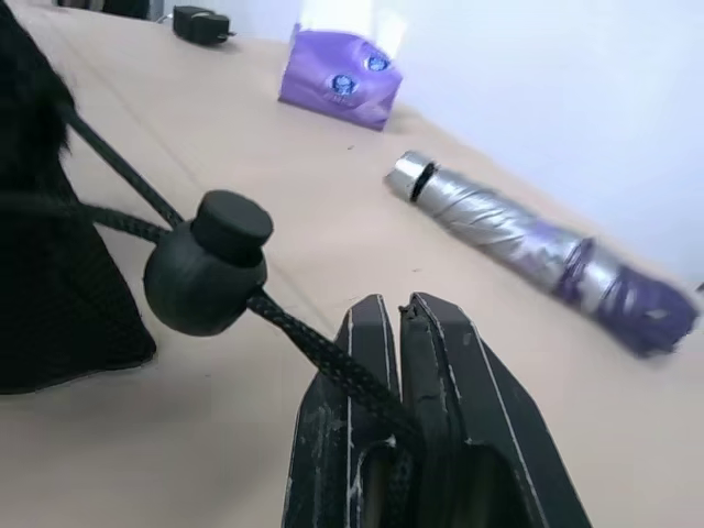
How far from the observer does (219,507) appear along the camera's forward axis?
0.426 ft

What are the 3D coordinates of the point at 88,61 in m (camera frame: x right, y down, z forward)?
(-0.238, -0.186, 0.390)

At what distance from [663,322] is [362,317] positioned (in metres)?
0.29

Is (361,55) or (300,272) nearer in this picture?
(300,272)

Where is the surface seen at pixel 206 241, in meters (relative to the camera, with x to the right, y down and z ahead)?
(-0.023, -0.004, 0.068)

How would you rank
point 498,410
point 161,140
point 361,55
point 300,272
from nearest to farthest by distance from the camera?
1. point 498,410
2. point 300,272
3. point 161,140
4. point 361,55

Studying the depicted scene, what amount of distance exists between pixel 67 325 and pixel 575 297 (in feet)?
1.00

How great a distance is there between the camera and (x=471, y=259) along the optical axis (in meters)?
0.32

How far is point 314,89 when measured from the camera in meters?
0.44

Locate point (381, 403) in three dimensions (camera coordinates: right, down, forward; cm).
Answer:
(0.4, 1.9, 6.0)

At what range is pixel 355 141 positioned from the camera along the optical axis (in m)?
0.43

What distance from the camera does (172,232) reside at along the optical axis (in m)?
0.07

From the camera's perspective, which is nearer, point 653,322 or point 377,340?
point 377,340

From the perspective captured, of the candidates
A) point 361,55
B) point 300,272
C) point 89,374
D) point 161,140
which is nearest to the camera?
point 89,374

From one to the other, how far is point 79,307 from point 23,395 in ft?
0.14

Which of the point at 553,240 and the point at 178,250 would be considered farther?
the point at 553,240

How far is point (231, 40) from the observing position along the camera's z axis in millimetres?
605

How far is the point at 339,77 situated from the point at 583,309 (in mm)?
313

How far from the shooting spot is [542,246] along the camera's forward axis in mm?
306

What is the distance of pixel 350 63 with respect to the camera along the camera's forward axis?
0.44m

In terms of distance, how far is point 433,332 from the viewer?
7.5cm

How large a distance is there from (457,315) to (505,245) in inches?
10.07
